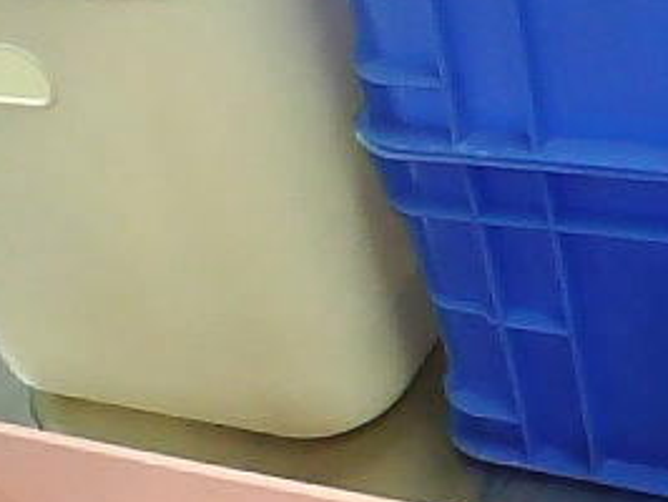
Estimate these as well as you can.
**How far away from the viewer does point (488, 106) sit?**
41.1 cm.

**Let me know the depth of point (382, 365).**
54.7 cm.

**Please give distance of point (71, 362) from point (382, 365).**
15.4 cm.

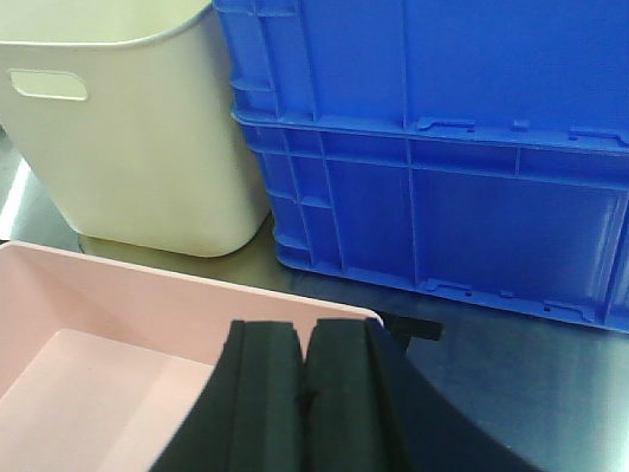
**How far away from the viewer does point (622, 425) sit?**
39.3 cm.

**Let me know the depth of point (582, 422).**
39.8 cm.

**Please give distance of point (622, 425) from point (267, 114).**
31.6 cm.

